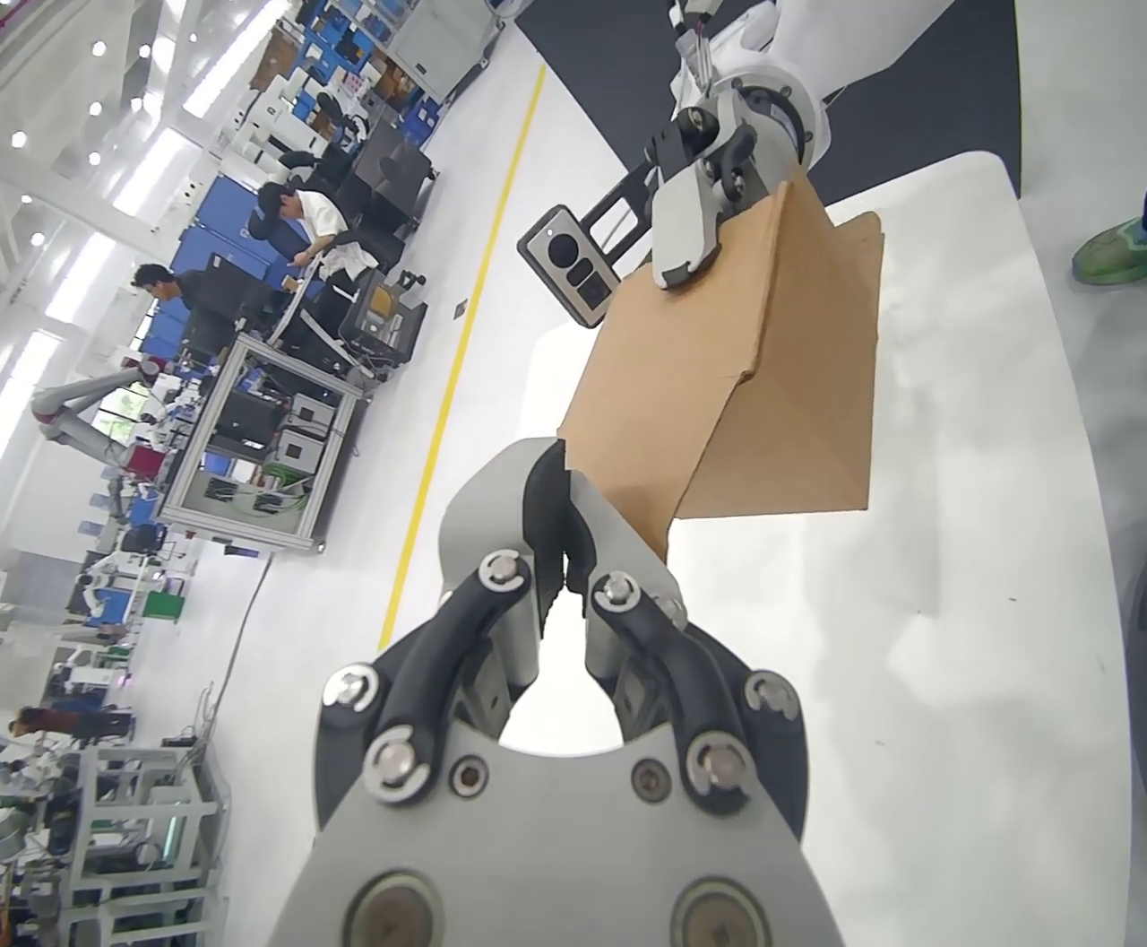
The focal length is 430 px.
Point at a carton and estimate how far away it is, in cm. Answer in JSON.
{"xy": [683, 376], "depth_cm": 13.1}
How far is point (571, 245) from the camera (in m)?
0.249
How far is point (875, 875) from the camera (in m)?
0.256
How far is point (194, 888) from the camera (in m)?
2.572
